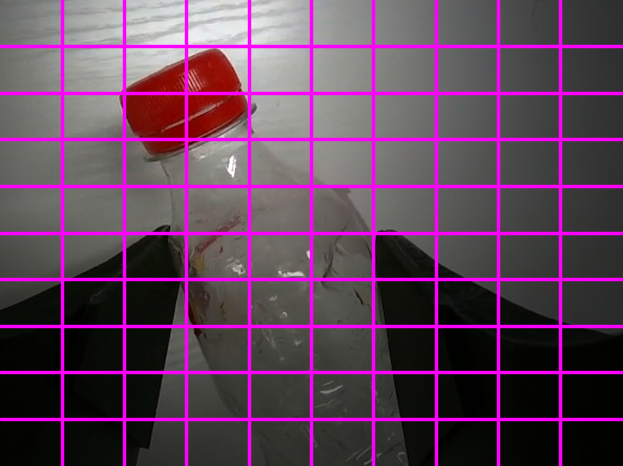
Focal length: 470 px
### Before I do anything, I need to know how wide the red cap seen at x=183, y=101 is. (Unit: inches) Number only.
0.8

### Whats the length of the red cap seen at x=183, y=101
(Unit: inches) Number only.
1.2

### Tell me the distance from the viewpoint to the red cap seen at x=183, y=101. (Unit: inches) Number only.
4.5

